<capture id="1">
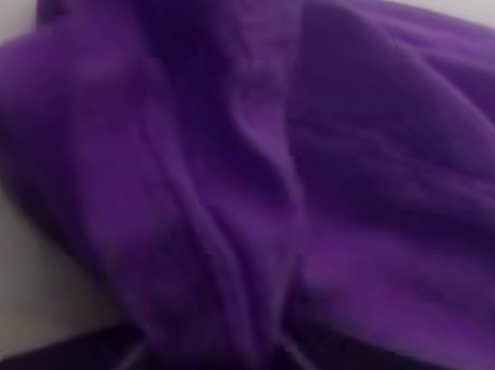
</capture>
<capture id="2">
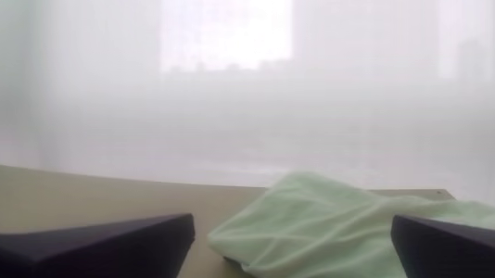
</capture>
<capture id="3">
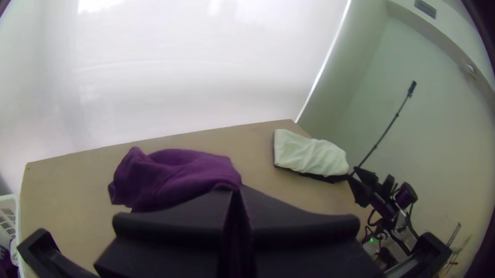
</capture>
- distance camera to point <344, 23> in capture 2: 595 mm
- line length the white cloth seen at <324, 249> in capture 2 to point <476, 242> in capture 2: 213 mm
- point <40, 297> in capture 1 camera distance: 104 mm
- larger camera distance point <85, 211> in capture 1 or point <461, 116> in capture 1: point <461, 116> in capture 1
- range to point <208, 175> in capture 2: 708 mm
